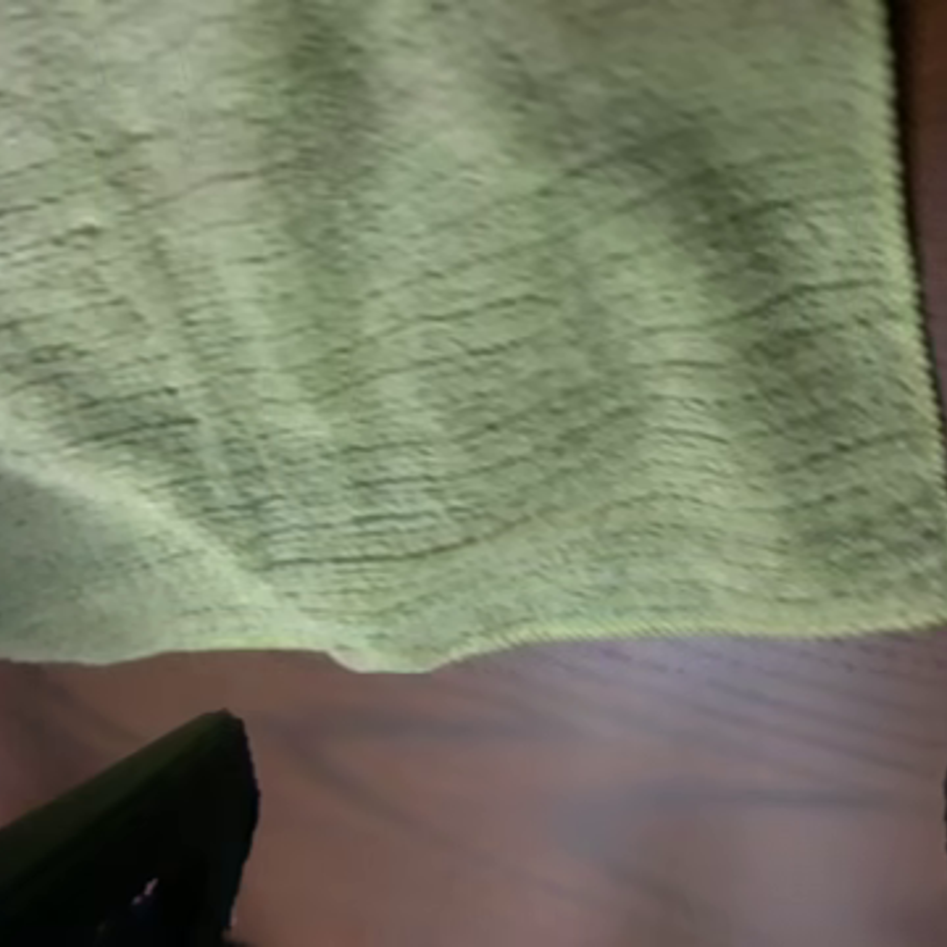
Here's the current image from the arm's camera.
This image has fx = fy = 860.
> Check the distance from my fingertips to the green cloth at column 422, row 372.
Close to 4.0 in.
